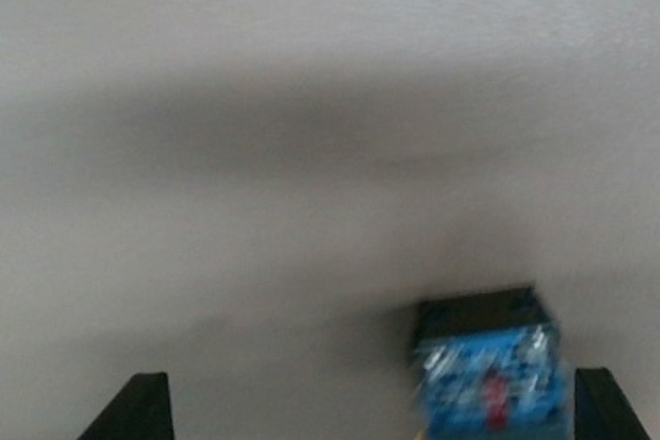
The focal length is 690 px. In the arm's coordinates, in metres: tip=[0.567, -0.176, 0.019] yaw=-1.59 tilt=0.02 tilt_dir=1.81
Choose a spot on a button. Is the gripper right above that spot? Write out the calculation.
Button: pixel (491, 410)
Spot straight below the gripper: (379, 343)
Gap right in the picture ≈ 0.027 m
Gap up in the picture ≈ -0.001 m
Picture right, in the arm's axes = (cos(yaw), sin(yaw)) = (cos(-1.59), sin(-1.59)) = (-0.019, -1.000)
Picture up, in the arm's axes = (-sin(yaw), cos(yaw)) = (1.000, -0.019)
Move = gap right × picture right + gap up × picture up = 0.027 × (-0.019, -1.000) + (-0.001) × (1.000, -0.019) = (-0.002, -0.027) m
New position = tip + move = (0.567, -0.176) + (-0.002, -0.027) = (0.565, -0.203) m
Distance to move = √((-0.002)² + (-0.027)²) = 0.027 m
Lined up (within 0.02 m)? 0.027 ≥ 0.02, so no
